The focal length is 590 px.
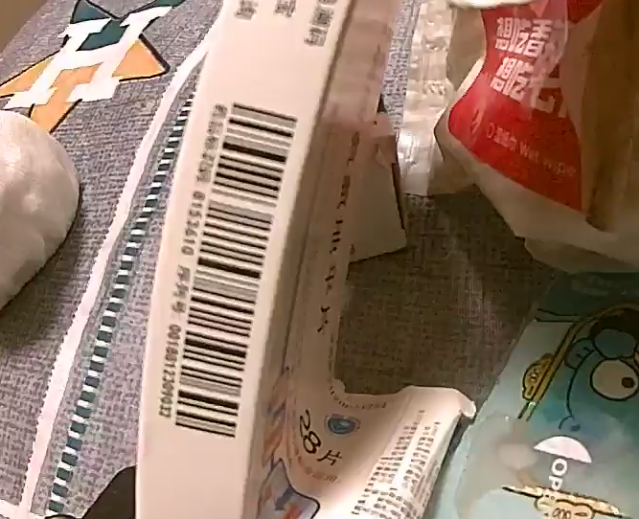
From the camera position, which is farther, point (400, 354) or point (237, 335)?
point (400, 354)

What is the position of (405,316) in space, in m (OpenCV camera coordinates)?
(0.019, 0.013, 0.129)

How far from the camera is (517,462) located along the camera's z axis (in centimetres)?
8.7

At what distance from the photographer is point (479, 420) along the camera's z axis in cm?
9.4

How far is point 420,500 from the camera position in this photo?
0.084 meters

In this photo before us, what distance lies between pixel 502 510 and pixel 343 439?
0.092 feet

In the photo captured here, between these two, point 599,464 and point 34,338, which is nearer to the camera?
point 599,464

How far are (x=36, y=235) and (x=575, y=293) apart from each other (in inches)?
5.73

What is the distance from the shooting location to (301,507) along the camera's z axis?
83mm

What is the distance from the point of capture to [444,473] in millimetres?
90

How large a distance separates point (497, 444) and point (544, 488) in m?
0.011

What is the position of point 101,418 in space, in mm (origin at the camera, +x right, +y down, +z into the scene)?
(-55, 38, 134)

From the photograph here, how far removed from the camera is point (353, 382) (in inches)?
4.87

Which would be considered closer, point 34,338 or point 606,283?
point 606,283

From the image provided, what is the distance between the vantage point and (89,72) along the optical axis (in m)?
0.220

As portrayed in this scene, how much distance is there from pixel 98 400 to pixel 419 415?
83 mm

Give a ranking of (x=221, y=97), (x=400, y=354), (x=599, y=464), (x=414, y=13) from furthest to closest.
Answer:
1. (x=414, y=13)
2. (x=400, y=354)
3. (x=599, y=464)
4. (x=221, y=97)

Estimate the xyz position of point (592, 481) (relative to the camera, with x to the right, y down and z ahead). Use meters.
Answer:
(0.040, 0.035, 0.079)

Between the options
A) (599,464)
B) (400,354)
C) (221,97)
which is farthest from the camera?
(400,354)

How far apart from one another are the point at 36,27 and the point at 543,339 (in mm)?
282

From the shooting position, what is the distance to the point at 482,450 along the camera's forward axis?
0.090m

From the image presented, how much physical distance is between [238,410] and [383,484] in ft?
0.106

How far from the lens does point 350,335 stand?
13.0cm
